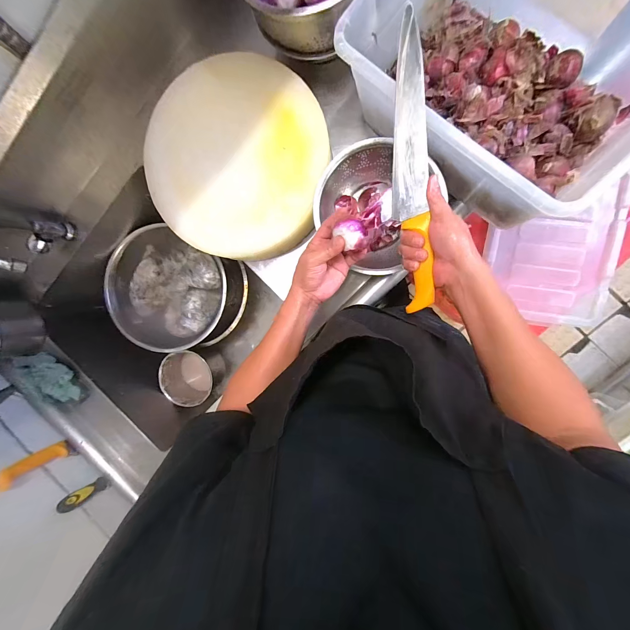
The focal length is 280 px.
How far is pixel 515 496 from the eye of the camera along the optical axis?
0.179m

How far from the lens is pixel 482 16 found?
49.2cm

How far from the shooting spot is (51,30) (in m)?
0.447

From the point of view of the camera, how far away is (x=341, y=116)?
0.572m

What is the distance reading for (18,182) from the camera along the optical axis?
0.534 meters

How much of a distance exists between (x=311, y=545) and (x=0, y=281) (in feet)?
3.155

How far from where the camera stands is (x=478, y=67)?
1.550 feet

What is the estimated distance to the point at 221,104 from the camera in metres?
0.508

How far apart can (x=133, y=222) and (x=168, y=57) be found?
0.388 m

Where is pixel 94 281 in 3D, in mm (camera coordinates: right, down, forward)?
(-580, -89, 731)

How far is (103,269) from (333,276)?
0.667 m

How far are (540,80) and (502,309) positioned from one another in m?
0.432

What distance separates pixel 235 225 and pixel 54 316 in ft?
1.693

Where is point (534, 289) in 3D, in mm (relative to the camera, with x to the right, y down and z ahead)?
(571, -66, 723)

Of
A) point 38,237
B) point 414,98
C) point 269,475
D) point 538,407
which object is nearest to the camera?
point 269,475

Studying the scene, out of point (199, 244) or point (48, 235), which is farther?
point (48, 235)

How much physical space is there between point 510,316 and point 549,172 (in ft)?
0.933

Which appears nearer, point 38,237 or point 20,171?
point 20,171

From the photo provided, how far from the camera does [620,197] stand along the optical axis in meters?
0.700

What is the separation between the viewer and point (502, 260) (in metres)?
0.754

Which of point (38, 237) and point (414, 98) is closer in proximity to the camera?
point (414, 98)

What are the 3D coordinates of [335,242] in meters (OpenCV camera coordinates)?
(0.030, -0.105, 0.405)

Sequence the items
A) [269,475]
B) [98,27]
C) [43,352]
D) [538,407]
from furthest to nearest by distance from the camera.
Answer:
1. [43,352]
2. [98,27]
3. [538,407]
4. [269,475]
